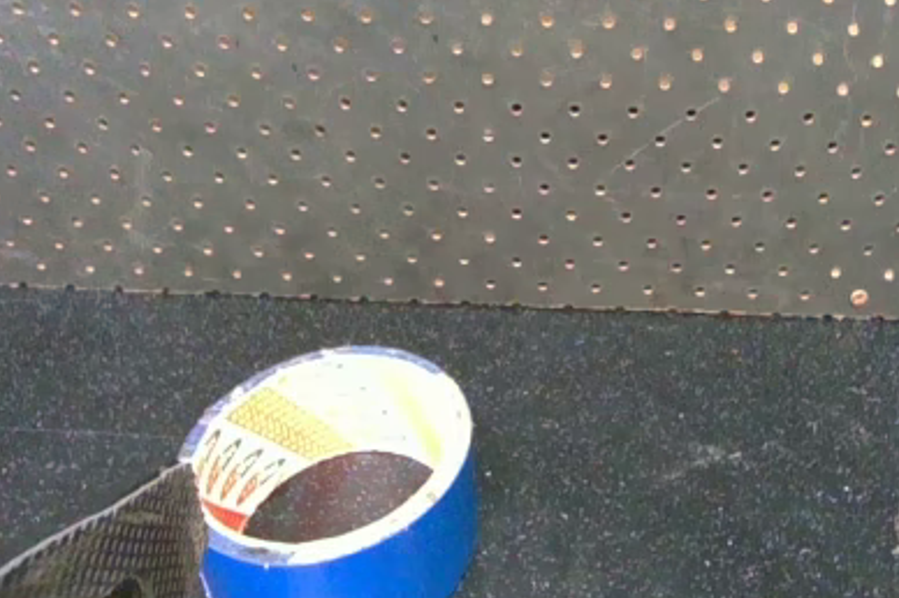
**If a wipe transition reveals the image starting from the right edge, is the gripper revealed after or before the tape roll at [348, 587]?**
before

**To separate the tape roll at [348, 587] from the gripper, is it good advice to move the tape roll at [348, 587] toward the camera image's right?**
no

